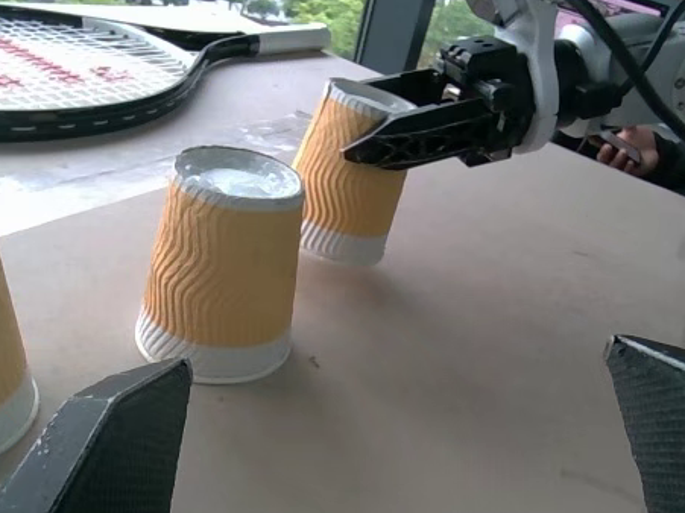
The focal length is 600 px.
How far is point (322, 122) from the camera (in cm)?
31.8
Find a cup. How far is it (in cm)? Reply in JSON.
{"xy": [217, 304], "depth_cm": 24.4}
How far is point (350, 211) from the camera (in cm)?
33.8
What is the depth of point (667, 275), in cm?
48.2
